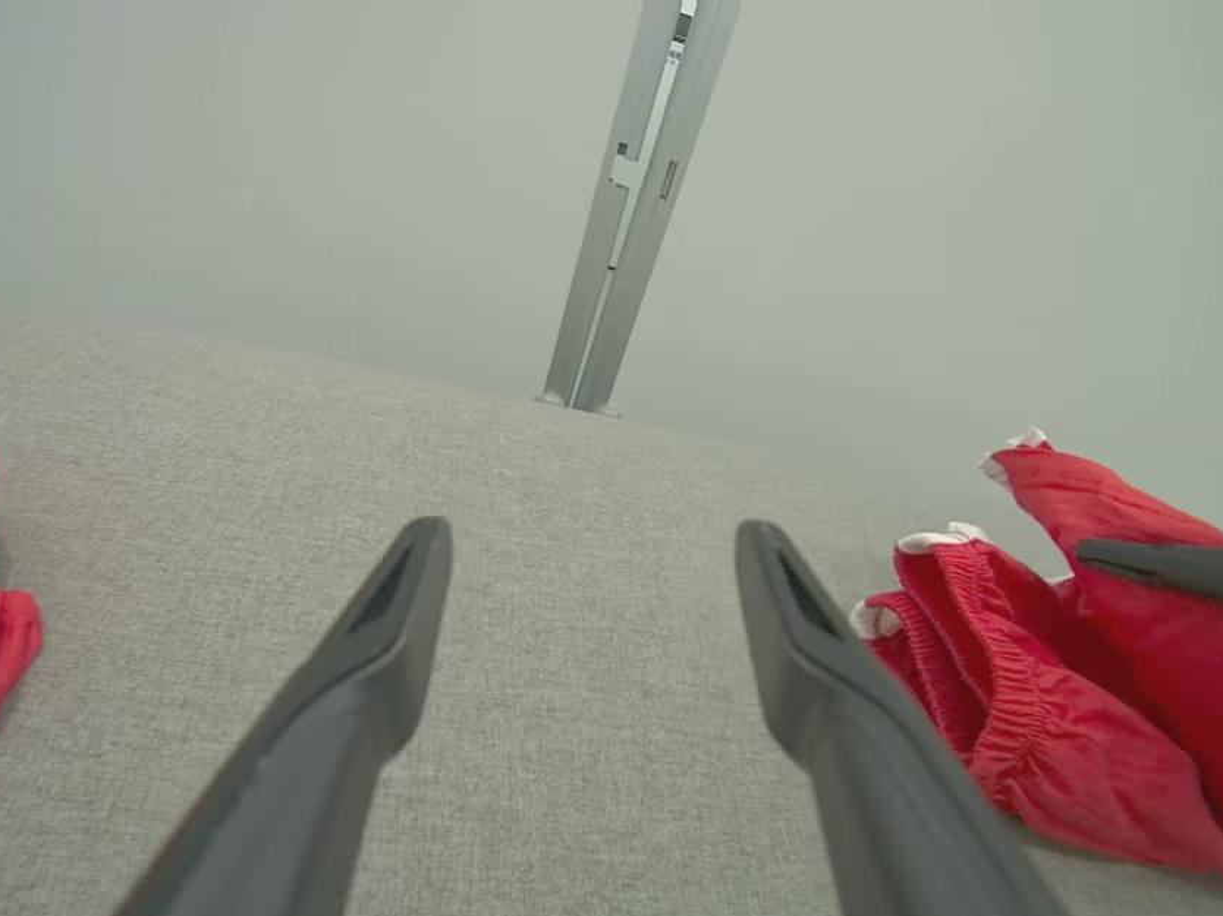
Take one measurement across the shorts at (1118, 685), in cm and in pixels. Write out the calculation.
Physical size ≈ 13.0 cm
Edge pixels: (1038, 833), (1206, 524)
Size in pixels = √((1206 - 1038)² + (833 - 524)²) = 352 px
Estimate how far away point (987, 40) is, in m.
0.64
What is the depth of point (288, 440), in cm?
34.4
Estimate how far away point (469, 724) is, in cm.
23.4
